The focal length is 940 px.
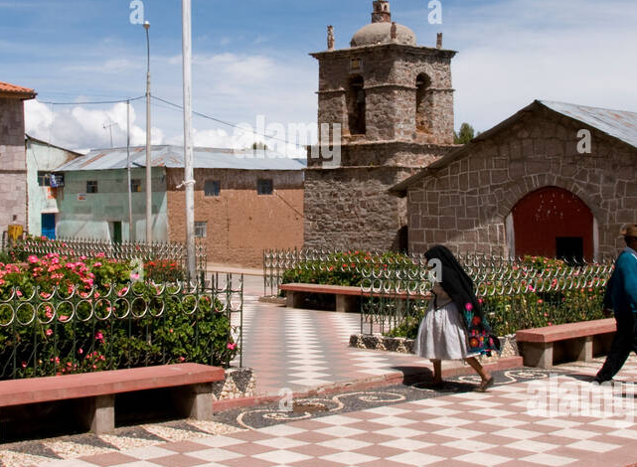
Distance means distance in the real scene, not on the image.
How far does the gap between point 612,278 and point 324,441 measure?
4016mm

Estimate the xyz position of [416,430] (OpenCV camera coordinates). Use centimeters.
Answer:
(80, 160, 781)

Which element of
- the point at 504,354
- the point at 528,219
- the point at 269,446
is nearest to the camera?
the point at 269,446

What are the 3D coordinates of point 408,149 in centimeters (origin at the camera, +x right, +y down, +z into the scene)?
(304, -284, 3183)

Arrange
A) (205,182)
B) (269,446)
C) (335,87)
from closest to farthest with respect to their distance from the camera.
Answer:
(269,446) < (335,87) < (205,182)

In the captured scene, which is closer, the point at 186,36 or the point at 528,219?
the point at 186,36

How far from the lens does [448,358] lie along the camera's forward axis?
9264 millimetres

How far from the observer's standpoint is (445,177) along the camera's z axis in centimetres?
2789

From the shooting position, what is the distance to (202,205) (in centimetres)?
4171

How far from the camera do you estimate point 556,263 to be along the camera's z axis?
13.9m

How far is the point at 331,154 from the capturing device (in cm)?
3316

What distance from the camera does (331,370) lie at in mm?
10478

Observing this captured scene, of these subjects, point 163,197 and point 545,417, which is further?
point 163,197

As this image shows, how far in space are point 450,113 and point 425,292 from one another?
20.6m

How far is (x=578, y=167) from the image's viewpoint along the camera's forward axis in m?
24.5

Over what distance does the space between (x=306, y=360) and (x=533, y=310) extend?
3038 mm

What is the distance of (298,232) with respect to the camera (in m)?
41.2

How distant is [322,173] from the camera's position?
33.4 m

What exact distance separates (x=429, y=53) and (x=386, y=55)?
168 centimetres

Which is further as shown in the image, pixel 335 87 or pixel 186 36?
pixel 335 87

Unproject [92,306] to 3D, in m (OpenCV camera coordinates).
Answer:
(-1.82, 0.59, 7.59)

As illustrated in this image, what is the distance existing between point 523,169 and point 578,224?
213 cm

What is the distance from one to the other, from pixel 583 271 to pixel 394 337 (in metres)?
3.07
